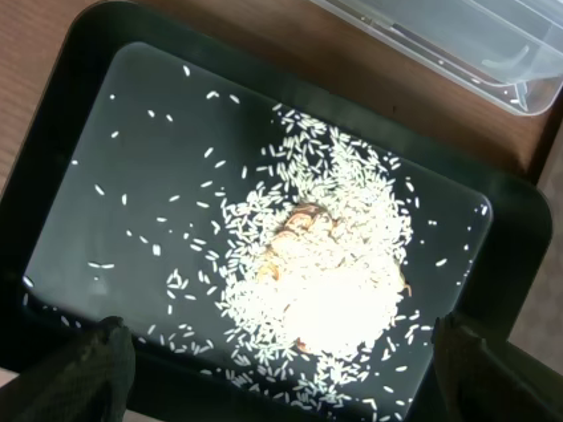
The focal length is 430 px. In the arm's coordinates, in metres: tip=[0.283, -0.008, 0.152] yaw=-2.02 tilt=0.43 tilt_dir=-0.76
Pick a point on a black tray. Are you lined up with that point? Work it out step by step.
Black tray: at (124, 44)
Going straight down, the gripper lands at: (239, 230)
Offset right in the image ≈ -0.064 m
Offset up in the image ≈ 0.103 m
Image right, in the arm's axes = (cos(yaw), sin(yaw)) = (cos(-2.02), sin(-2.02)) = (-0.434, -0.901)
Image up, in the arm's axes = (-sin(yaw), cos(yaw)) = (0.901, -0.434)
Move = offset right × image right + offset up × image up = -0.064 × (-0.434, -0.901) + 0.103 × (0.901, -0.434) = (0.121, 0.013) m
Goal = tip + move = (0.283, -0.008) + (0.121, 0.013) = (0.404, 0.005) m
Distance to move = √(0.121² + 0.013²) = 0.122 m
Lined up (within 0.02 m)? 0.122 ≥ 0.02, so no
